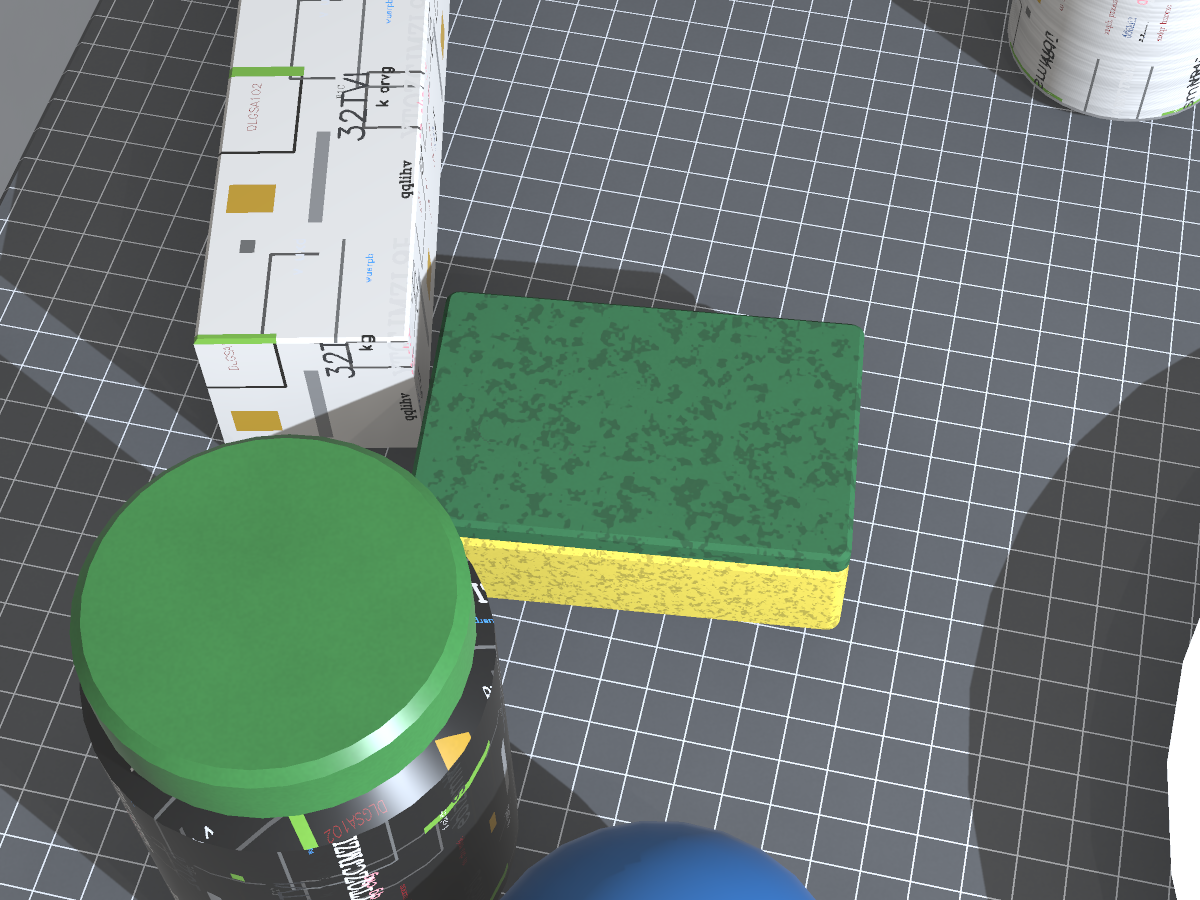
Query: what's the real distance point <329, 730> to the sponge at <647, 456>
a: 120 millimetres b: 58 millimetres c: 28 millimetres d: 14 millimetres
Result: a
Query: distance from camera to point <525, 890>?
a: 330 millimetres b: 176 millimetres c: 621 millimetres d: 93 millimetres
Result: a
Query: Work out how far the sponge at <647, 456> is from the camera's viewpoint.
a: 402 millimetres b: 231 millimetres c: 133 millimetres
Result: a
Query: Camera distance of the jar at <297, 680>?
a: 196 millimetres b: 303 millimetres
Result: b
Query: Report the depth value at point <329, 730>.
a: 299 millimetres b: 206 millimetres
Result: a
